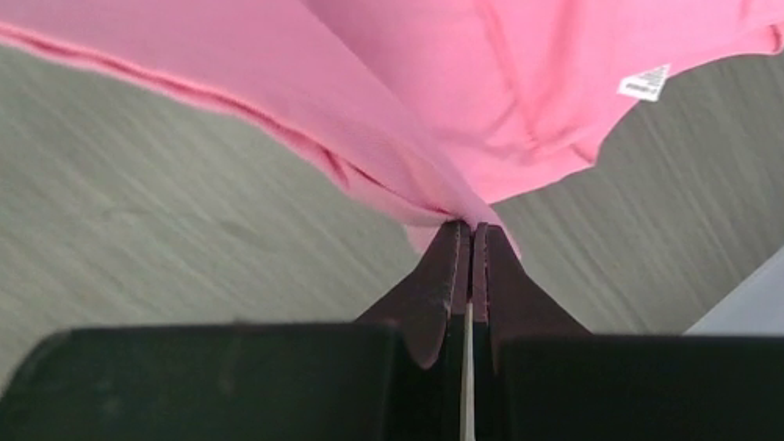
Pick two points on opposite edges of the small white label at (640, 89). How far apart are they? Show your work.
Actual size: about 3.0 cm
Edges: (622, 95), (666, 81)
Size in pixels = sqrt((666 - 622)^2 + (95 - 81)^2) = 46 px
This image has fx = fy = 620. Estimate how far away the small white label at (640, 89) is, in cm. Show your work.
Distance from the camera = focal length * actual size / size in pixels = 620 * 3.0 / 46 = 40.4 cm
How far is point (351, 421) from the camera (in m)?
0.03
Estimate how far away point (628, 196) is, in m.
0.41
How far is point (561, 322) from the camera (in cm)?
8.4
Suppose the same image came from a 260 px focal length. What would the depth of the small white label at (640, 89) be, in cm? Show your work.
Distance from the camera = focal length * actual size / size in pixels = 260 * 3.0 / 46 = 17.0 cm
